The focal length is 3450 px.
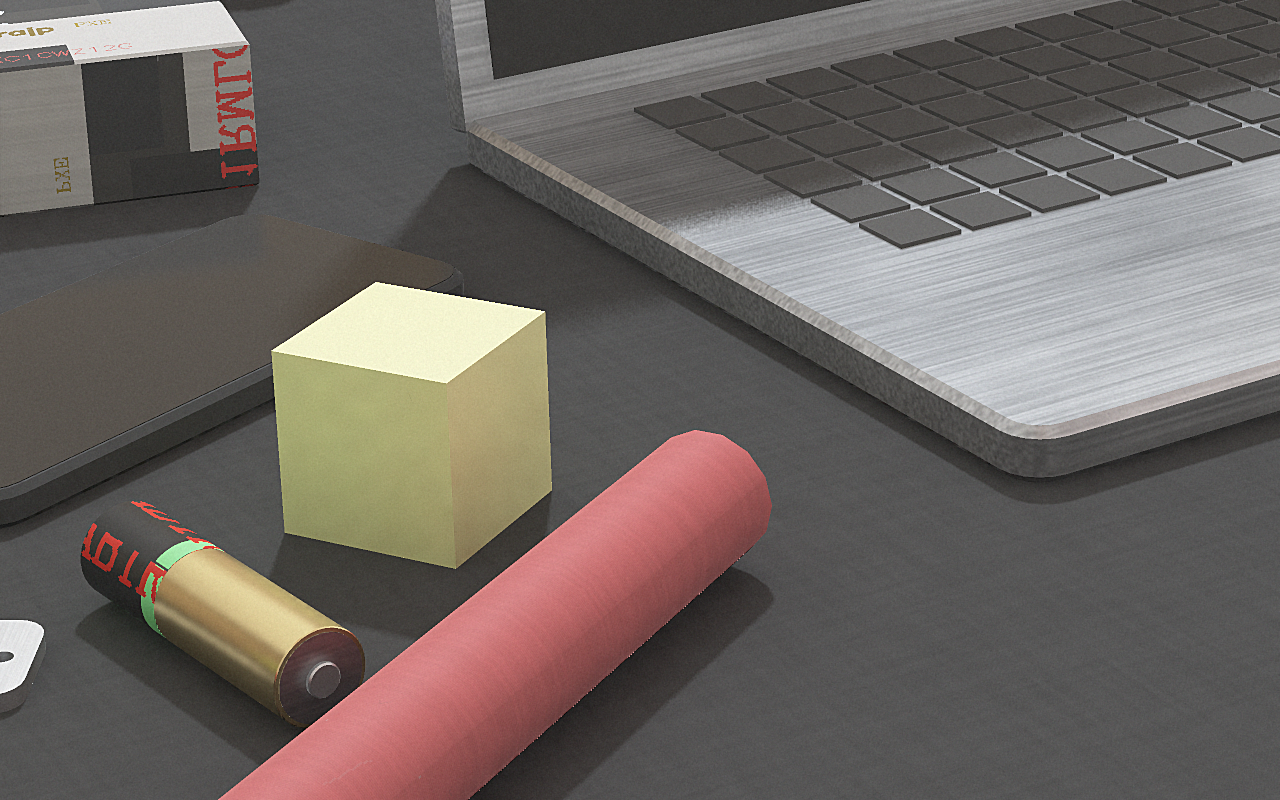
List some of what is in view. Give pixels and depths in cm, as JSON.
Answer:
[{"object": "cube", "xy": [413, 423], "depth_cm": 62.4}]

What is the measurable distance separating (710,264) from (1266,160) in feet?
0.454

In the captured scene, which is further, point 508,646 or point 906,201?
point 906,201

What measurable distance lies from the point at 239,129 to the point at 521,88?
6.9 centimetres

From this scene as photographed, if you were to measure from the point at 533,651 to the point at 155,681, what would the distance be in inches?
3.04

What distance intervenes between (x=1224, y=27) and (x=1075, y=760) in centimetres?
35.7

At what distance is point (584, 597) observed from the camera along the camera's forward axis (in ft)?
1.875

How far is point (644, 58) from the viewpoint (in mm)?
848

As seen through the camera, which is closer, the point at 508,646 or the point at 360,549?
the point at 508,646

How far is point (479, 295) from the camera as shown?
75.5 cm

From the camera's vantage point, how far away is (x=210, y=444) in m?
0.686

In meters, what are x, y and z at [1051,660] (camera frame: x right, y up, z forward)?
(0.071, -0.045, 0.594)

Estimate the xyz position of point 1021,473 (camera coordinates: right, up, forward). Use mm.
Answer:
(73, -14, 658)

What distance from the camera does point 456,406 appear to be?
622mm

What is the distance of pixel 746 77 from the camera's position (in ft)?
2.791

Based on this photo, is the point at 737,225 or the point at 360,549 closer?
the point at 360,549

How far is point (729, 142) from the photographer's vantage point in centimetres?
80.4

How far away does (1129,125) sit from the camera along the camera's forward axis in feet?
2.652
